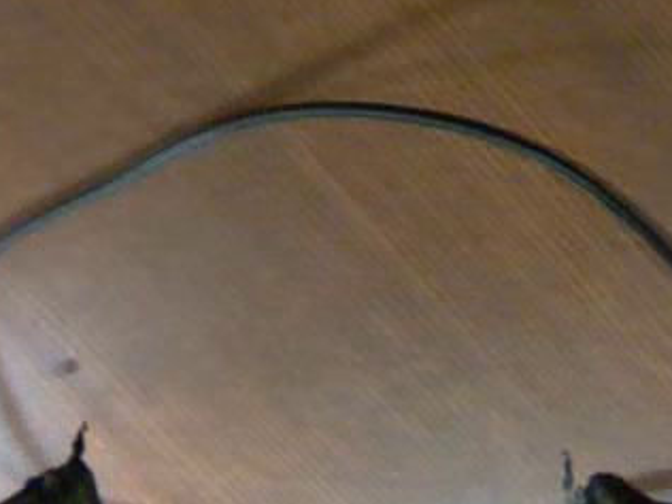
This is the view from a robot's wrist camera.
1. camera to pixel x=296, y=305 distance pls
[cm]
Pixel x=296, y=305 sits about 18.5 centimetres away.
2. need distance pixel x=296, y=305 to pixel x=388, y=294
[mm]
Around 25 millimetres.
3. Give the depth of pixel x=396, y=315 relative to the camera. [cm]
I'd say 17.9 centimetres.
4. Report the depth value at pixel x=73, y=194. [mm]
The depth is 195 millimetres.
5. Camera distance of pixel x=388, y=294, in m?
That's 0.178 metres.
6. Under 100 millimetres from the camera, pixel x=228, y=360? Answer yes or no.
No.
